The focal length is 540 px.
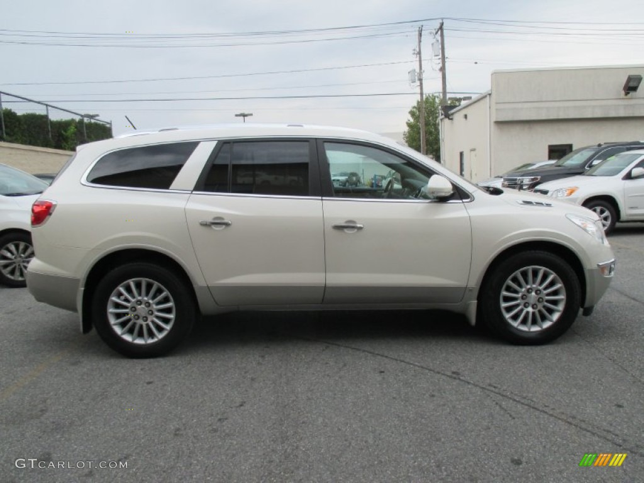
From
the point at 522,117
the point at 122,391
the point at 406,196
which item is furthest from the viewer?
the point at 522,117

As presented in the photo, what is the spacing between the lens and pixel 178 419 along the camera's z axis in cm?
337

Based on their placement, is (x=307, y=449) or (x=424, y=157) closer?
(x=307, y=449)

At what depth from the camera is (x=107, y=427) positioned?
129 inches

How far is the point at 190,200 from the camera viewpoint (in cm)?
435

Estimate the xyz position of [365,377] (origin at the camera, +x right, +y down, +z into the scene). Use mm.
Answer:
(322, 1003, 3955)

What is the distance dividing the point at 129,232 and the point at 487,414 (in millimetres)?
2954

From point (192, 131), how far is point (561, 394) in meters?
3.47

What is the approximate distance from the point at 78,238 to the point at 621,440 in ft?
13.2

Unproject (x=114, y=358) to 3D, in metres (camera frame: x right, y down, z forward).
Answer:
(-1.74, 0.98, 4.50)

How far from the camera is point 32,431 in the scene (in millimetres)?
3258

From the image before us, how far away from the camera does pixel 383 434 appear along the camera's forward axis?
3.14m

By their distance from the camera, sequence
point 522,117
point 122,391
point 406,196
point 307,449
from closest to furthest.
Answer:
point 307,449, point 122,391, point 406,196, point 522,117

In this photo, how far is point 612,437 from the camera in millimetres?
3051

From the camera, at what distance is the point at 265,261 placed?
4359mm

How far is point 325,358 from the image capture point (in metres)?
4.37

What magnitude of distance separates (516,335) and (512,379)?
70cm

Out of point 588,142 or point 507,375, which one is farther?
point 588,142

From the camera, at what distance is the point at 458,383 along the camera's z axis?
3816 mm

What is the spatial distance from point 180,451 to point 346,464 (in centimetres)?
94

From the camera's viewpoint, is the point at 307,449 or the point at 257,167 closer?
the point at 307,449

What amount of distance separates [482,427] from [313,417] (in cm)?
102

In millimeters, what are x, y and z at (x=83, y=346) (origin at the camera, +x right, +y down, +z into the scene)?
(-2145, 941, 4824)
